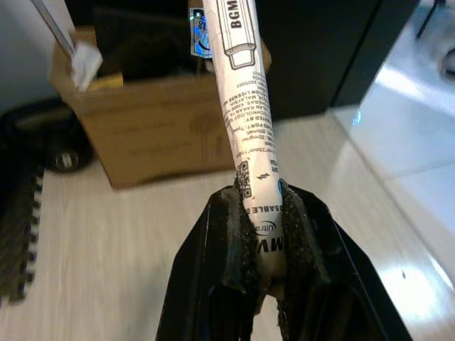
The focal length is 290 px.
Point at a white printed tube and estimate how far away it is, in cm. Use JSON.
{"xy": [234, 35], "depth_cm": 10.6}
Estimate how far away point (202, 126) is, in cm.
75.4
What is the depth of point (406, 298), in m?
0.742
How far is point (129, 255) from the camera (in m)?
0.775
